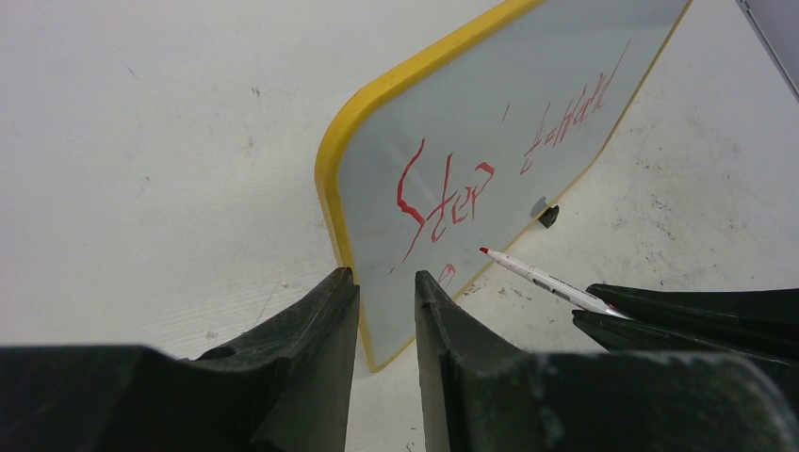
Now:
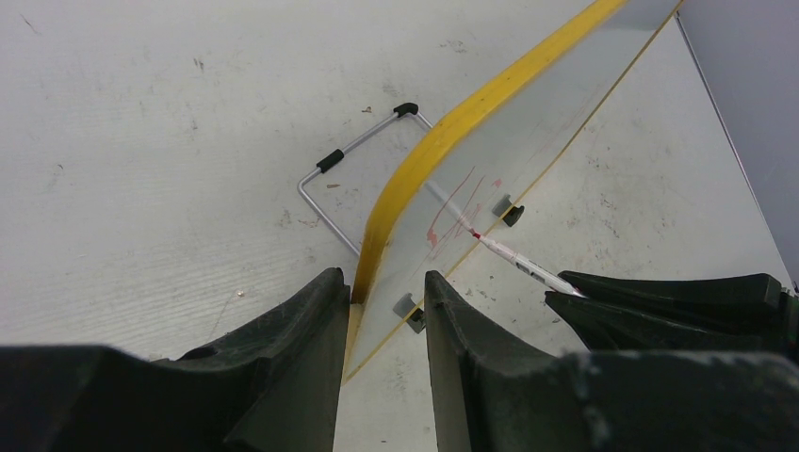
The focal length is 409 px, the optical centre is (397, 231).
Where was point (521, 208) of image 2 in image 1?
[556, 208]
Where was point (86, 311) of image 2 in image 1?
[160, 294]
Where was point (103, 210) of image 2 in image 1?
[177, 213]
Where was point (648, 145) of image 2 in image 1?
[710, 143]
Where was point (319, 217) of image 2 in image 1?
hidden
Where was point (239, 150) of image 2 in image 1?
[287, 161]
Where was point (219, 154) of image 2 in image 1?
[270, 166]
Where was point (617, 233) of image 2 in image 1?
[672, 234]
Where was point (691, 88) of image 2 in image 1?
[766, 81]
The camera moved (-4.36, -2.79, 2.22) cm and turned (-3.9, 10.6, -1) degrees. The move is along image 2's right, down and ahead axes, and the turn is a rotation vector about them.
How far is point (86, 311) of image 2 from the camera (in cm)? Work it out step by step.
Same point in image 1: (160, 294)
Lens distortion: small
Corrected for the turn = (160, 294) rotated by (3.9, -10.6, 1) degrees = (47, 267)
Disparity in y = 267 - 311 = -44 px
Pixels from centre = 267 - 231 = 36 px
Depth = (focal length · move down - pixels from centre · move ahead) / disparity = (409 · (-2.79) - 36 · 2.22) / (-44) = (-1141.11 - 79.92) / (-44) = -1221.03 / (-44) = 27.8 cm
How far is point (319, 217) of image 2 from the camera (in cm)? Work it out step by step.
Same point in image 1: hidden, so can't triangulate
Depth by eye ≈ 36.3 cm
